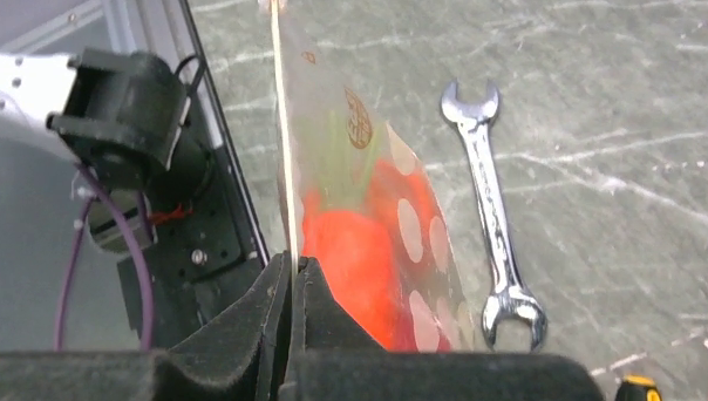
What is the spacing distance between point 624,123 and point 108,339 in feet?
1.479

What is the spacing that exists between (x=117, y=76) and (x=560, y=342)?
352mm

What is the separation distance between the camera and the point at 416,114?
0.443 metres

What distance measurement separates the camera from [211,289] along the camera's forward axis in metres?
0.416

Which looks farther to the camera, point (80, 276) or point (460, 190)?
point (80, 276)

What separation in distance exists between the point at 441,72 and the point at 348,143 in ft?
0.919

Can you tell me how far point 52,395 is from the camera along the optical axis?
3.0 centimetres

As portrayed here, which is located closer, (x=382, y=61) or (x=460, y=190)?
(x=460, y=190)

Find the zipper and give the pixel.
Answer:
(280, 109)

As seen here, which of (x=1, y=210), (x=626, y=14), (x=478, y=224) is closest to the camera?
(x=478, y=224)

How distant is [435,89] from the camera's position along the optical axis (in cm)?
44.8

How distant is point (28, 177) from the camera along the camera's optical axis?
500 mm

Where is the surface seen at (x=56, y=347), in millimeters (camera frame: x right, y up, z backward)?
(-260, -129, -422)

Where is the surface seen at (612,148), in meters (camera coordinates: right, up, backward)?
(0.194, 0.039, -0.399)

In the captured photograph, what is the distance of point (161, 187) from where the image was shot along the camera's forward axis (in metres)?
0.399

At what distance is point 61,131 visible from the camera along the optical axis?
0.316m

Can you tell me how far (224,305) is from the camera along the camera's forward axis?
16.11 inches

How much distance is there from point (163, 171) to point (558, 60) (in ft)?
1.084
